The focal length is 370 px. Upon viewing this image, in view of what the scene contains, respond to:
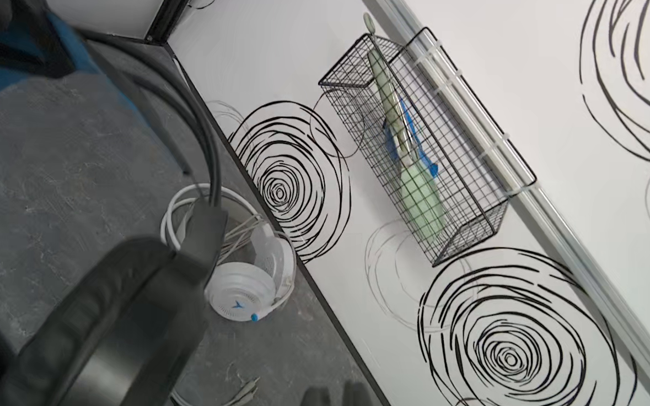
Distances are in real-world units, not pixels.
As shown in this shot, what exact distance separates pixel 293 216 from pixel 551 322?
1.600ft

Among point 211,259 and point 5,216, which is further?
point 5,216

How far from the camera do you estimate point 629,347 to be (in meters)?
0.487

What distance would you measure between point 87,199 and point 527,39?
25.17 inches

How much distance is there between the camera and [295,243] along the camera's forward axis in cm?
78.3

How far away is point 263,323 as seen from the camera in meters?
0.608

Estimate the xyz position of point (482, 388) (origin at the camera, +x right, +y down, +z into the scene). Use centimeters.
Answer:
(27.3, 29.9, 64.2)

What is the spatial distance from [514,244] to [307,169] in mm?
390

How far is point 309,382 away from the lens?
61.2 cm

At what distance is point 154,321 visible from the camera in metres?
0.155

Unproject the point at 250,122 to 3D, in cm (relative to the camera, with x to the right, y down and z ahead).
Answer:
(-15.8, -16.1, 78.6)

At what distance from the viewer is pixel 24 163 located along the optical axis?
19.04 inches

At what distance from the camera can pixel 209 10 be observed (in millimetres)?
789

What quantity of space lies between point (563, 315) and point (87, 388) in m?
0.618

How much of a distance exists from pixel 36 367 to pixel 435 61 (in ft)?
1.764

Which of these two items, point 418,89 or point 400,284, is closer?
point 418,89

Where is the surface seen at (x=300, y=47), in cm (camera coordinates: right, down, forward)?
(-4.6, -27.8, 69.6)

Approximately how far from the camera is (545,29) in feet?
1.591

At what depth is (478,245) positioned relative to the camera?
23.65 inches

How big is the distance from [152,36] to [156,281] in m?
0.815

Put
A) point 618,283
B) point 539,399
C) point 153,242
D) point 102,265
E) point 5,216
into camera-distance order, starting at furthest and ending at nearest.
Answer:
point 539,399 → point 618,283 → point 5,216 → point 153,242 → point 102,265

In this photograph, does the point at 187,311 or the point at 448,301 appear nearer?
the point at 187,311

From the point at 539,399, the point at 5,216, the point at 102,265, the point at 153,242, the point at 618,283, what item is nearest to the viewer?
the point at 102,265
